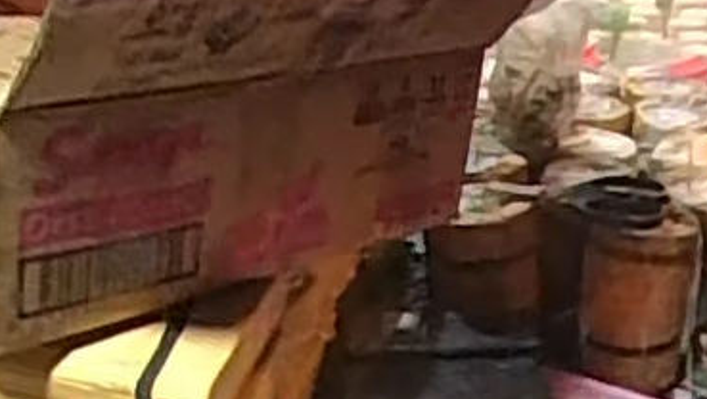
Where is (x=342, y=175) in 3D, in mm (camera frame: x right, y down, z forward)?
(-6, -15, 762)

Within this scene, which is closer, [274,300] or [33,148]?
[33,148]

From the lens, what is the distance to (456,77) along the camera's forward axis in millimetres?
792

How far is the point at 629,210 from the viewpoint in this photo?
1.009m

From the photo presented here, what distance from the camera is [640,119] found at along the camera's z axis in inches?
48.45

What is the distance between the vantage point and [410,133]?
0.783 metres

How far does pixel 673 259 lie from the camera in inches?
38.51

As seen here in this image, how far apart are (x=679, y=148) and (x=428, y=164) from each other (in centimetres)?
44.8

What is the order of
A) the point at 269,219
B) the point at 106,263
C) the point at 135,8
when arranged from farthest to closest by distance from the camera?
the point at 269,219 > the point at 106,263 > the point at 135,8

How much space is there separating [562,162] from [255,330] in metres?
0.467

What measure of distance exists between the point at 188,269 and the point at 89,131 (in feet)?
0.366

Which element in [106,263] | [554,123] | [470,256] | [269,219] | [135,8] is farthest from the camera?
[554,123]

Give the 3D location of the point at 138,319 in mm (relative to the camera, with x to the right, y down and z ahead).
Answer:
(-116, 66, 690)

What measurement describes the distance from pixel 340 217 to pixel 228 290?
0.301 ft

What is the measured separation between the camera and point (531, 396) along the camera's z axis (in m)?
0.921

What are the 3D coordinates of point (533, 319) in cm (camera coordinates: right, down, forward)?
(15.1, 10.1, 102.1)

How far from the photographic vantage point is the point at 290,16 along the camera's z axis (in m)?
0.641

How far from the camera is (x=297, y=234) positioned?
2.454ft

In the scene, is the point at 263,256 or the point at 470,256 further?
the point at 470,256

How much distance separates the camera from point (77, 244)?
64.2cm

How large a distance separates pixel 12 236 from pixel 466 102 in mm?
324

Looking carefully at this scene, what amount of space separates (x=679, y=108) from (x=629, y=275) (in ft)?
1.086
